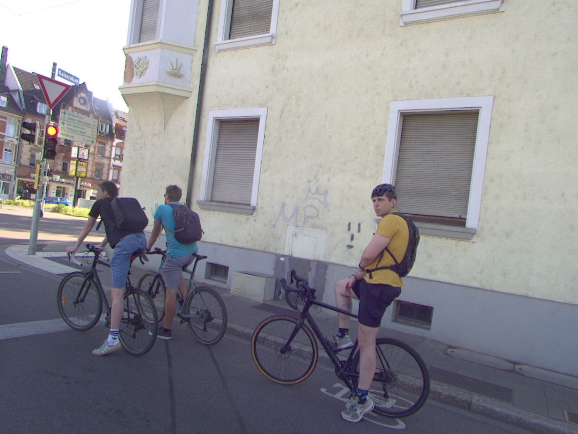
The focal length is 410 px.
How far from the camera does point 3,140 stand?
52164mm

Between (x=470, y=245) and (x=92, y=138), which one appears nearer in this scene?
(x=470, y=245)

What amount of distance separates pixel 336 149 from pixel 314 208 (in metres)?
1.10

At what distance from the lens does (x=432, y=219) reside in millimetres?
6653

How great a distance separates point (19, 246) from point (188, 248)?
8830 millimetres

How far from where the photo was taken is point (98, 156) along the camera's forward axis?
64003mm

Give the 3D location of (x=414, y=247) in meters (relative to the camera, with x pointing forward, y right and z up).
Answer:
(3.49, 1.07, -0.25)

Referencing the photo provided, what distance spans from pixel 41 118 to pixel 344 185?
61.1m

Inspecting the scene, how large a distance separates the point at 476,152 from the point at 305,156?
2888mm

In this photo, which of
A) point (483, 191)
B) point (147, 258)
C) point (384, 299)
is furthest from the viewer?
point (483, 191)

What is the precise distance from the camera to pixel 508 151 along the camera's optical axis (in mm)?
6018

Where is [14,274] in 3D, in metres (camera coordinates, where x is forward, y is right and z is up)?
(7.66, -5.25, -1.05)

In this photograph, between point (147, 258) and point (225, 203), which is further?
point (225, 203)

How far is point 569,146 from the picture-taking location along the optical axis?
18.6ft

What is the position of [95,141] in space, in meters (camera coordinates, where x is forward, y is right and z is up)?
(10.94, -5.20, 1.94)

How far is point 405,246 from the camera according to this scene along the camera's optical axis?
3.46 m

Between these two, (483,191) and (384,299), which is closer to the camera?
(384,299)

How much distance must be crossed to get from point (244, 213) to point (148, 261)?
12.5 feet

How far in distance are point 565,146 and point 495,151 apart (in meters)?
0.85

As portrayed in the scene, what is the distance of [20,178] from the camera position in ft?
175

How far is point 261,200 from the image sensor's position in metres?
8.10

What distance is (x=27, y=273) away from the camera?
792 centimetres

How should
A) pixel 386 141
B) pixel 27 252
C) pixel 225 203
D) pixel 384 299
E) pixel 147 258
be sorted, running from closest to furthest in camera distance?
1. pixel 384 299
2. pixel 147 258
3. pixel 386 141
4. pixel 225 203
5. pixel 27 252
